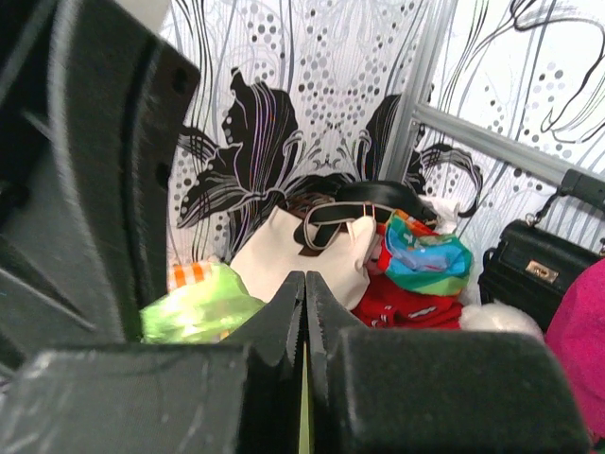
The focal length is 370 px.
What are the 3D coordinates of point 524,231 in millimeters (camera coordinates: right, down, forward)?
(354, -2, 586)

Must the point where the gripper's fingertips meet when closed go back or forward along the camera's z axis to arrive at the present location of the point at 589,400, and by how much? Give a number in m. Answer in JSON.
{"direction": "forward", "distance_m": 0.324}

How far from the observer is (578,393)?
19.19 inches

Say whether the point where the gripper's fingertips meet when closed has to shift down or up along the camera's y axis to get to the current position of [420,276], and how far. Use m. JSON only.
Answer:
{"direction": "down", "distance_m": 0.065}

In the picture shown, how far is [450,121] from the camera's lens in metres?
0.740

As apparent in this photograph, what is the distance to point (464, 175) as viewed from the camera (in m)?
0.745

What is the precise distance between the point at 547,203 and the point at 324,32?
0.478 metres

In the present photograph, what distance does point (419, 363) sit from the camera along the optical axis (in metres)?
0.033

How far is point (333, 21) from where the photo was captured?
65.7 cm

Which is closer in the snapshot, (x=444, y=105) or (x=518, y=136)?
(x=518, y=136)

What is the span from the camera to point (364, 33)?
0.696m

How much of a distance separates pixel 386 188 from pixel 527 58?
324mm

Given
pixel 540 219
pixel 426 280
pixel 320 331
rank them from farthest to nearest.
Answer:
pixel 426 280
pixel 540 219
pixel 320 331

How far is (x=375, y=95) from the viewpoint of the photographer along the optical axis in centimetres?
78.8

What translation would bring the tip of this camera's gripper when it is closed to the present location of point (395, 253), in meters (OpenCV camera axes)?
(0.171, 0.020, 0.535)

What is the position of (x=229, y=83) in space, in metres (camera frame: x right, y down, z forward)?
(-0.130, -0.259, 0.640)

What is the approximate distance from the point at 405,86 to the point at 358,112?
0.123 meters

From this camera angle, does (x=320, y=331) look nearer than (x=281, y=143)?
Yes

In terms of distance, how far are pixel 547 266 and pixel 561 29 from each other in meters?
0.361

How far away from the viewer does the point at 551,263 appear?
0.542m

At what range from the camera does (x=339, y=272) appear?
0.654m

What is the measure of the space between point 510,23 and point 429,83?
0.618 feet

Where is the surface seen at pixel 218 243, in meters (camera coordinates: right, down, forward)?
(-0.190, 0.025, 0.821)

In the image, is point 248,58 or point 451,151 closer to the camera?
point 248,58

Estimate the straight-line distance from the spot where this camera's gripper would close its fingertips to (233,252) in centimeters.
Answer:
72.1

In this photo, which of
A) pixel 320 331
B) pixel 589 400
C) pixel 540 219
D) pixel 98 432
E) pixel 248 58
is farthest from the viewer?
pixel 248 58

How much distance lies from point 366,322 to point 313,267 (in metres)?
0.149
